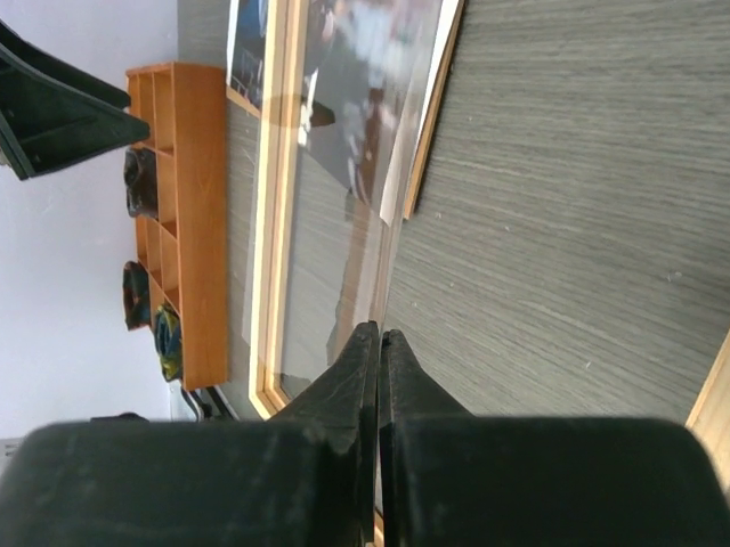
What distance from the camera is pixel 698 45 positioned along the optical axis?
0.143 m

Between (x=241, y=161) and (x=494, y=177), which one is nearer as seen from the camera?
(x=494, y=177)

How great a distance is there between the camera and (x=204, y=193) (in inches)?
20.15

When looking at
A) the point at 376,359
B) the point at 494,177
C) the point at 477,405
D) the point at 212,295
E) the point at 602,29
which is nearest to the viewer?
the point at 376,359

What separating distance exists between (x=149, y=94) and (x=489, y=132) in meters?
0.520

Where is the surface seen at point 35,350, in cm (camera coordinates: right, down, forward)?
(-47.2, 11.1, 72.6)

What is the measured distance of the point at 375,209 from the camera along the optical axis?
11.29 inches

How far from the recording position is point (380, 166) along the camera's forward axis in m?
0.277

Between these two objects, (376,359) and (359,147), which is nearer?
(376,359)

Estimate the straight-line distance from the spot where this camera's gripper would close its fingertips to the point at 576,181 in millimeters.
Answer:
98

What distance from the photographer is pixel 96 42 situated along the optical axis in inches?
25.18

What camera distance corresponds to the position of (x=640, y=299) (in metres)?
0.166

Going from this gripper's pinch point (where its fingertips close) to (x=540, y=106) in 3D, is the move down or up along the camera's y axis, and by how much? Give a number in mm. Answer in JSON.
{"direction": "up", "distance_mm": 86}

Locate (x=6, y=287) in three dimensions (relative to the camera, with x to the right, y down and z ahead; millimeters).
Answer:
(-480, 19, 680)

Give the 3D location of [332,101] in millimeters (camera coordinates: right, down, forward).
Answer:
(-20, -109, 317)

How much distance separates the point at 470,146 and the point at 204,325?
0.411m

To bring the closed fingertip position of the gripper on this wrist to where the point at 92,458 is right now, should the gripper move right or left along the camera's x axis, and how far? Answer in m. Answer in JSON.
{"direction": "left", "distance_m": 0.023}

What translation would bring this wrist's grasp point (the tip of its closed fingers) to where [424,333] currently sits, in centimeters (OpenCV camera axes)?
(2.8, 1.3, 11.9)

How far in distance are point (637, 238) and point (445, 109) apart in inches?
4.45

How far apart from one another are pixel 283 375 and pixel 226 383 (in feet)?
0.604

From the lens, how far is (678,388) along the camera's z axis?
158 millimetres

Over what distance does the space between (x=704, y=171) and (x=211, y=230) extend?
0.464 m

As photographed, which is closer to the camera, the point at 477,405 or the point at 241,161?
the point at 477,405

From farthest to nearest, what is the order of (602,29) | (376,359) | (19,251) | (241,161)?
(19,251) > (241,161) > (602,29) > (376,359)

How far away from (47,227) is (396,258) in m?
0.598

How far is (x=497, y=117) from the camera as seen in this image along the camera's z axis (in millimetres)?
210

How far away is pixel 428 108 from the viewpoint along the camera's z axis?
241 millimetres
